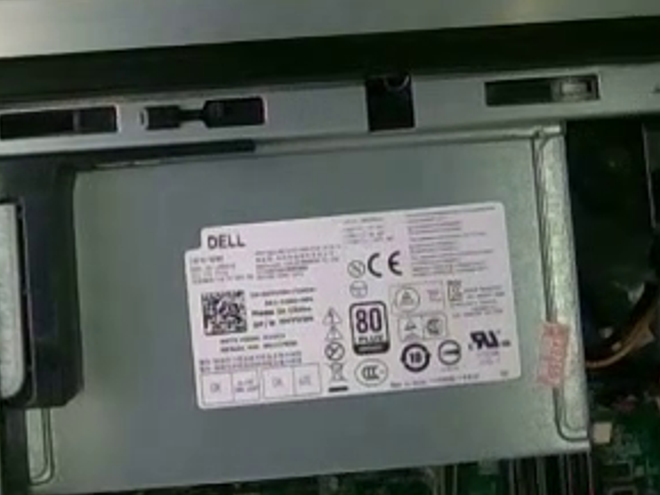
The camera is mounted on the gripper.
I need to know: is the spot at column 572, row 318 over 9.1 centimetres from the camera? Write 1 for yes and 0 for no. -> 1
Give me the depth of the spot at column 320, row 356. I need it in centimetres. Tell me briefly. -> It's 21.7 centimetres away.
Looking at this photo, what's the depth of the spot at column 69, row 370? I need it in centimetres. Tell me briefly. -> Roughly 20.2 centimetres.
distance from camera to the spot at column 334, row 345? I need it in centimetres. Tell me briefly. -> Somewhere near 21.7 centimetres.
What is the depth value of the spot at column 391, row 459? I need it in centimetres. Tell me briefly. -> 22.0 centimetres from the camera.
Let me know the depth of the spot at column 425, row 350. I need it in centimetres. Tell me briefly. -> It's about 22.1 centimetres away.
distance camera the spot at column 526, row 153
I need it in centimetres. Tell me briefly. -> Close to 22.5 centimetres.
